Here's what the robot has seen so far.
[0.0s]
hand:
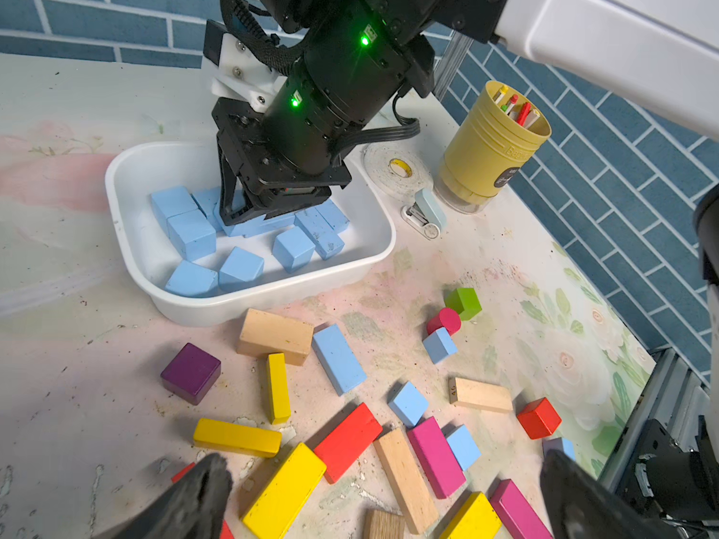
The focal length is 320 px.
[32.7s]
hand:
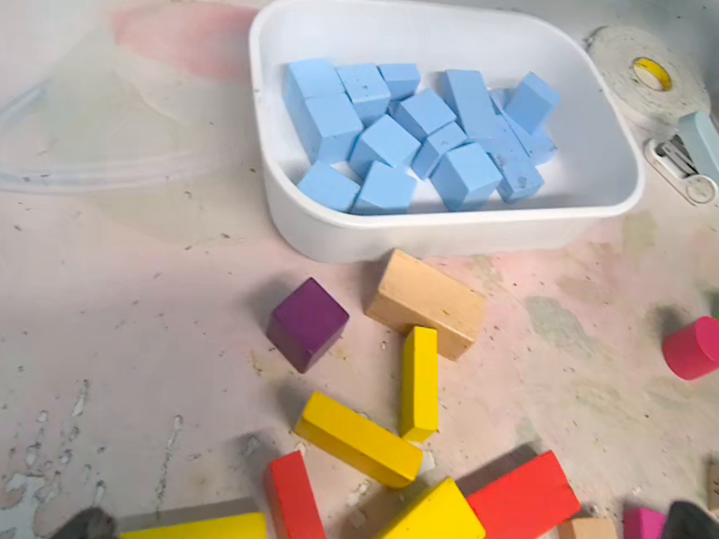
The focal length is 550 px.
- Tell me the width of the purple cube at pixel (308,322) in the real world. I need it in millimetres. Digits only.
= 36
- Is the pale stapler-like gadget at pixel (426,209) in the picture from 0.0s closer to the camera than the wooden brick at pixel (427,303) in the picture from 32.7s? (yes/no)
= No.
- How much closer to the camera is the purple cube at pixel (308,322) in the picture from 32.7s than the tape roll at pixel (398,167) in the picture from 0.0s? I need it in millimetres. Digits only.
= 245
